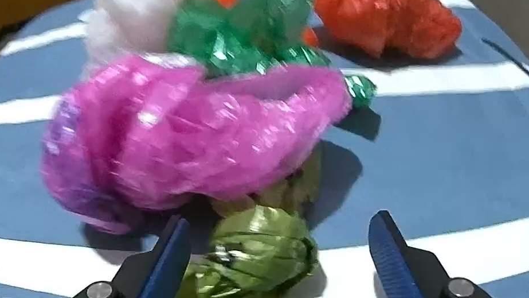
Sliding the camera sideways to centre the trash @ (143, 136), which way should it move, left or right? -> Left.
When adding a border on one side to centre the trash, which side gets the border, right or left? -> Left.
